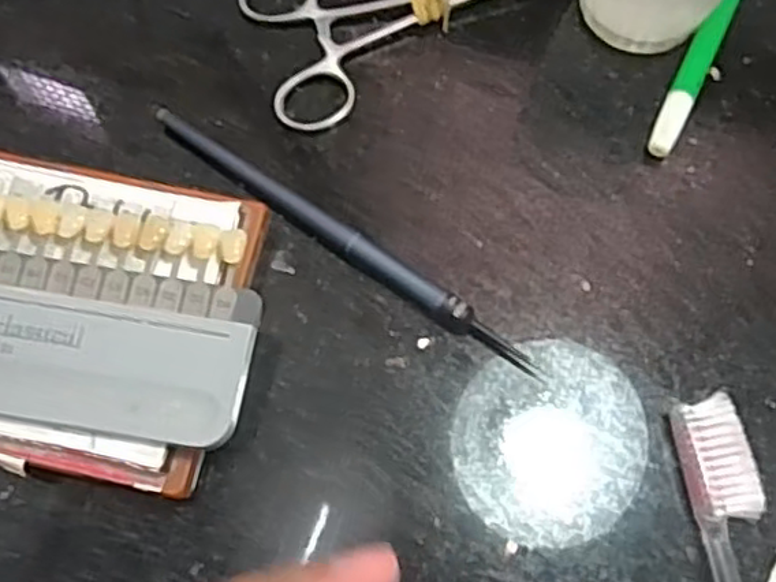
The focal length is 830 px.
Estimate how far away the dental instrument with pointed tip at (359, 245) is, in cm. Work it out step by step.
Opposite edges: (155, 117), (539, 373)
Physical span ≈ 15.5 cm
Span in the image = sqrt((539 - 155)^2 + (373 - 117)^2) = 462 px
Depth = focal length * physical span / span in the image = 830 * 15.5 / 462 = 27.8 cm
